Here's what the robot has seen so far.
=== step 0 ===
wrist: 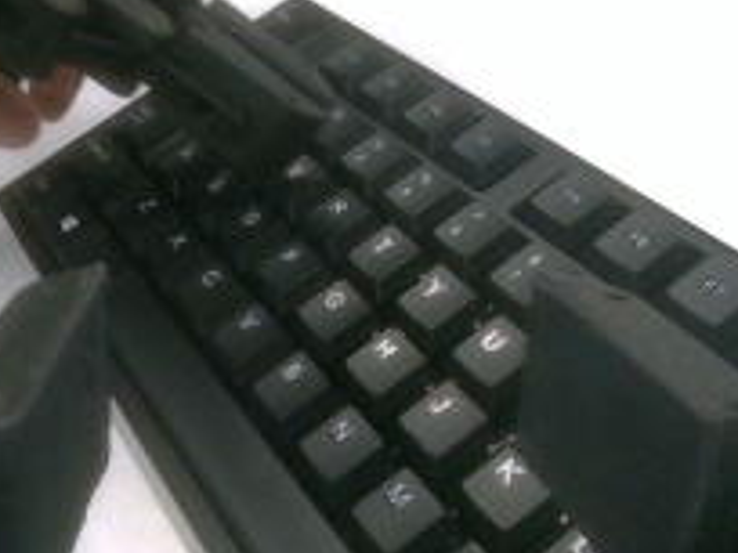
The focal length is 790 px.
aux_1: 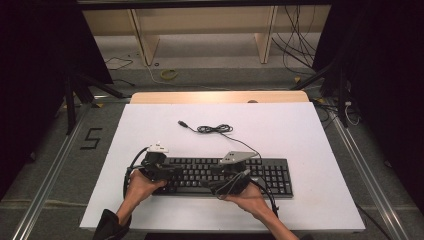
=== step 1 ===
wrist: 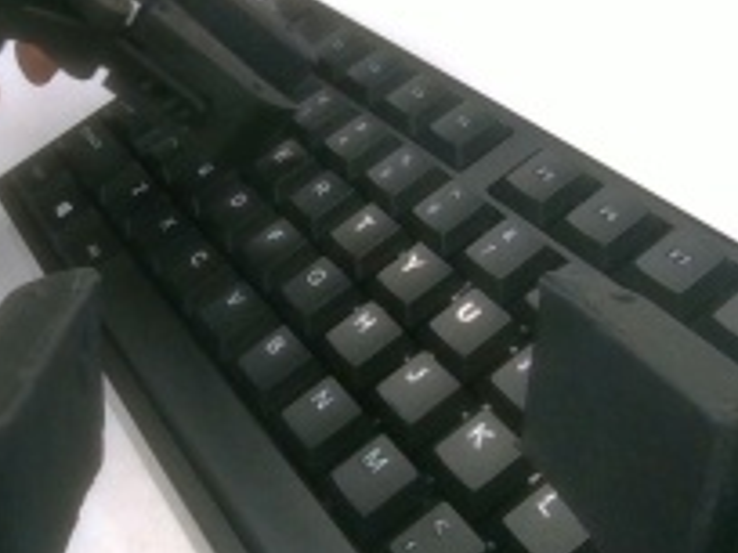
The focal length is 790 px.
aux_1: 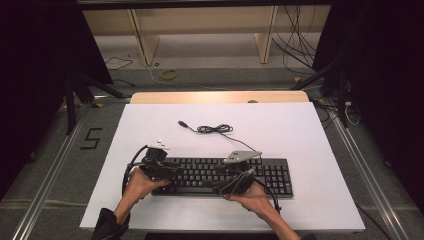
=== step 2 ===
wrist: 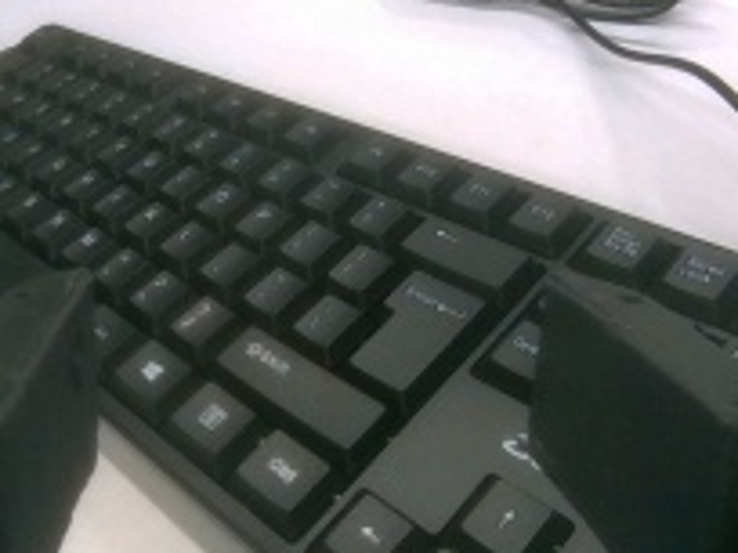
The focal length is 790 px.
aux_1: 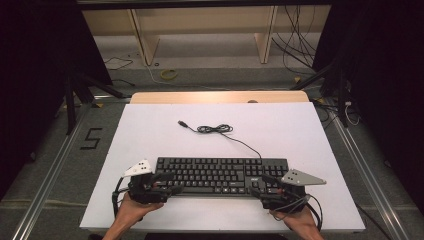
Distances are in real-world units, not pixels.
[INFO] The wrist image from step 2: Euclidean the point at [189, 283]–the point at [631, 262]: 12 centimetres
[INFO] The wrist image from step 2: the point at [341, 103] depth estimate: 32 centimetres
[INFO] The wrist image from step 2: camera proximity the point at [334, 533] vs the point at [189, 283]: The point at [334, 533]
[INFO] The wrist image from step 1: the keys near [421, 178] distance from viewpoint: 21 centimetres
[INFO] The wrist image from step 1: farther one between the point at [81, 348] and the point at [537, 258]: The point at [537, 258]
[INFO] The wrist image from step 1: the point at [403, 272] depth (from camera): 19 centimetres
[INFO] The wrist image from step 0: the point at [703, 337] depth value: 17 centimetres
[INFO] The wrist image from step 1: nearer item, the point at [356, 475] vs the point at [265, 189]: The point at [356, 475]
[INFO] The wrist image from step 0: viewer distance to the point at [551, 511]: 15 centimetres
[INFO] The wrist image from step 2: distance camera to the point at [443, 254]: 21 centimetres
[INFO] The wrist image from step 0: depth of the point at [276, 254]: 20 centimetres
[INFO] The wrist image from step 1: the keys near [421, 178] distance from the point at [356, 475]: 8 centimetres
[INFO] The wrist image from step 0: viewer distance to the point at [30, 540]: 7 centimetres
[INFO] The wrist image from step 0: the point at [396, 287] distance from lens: 19 centimetres
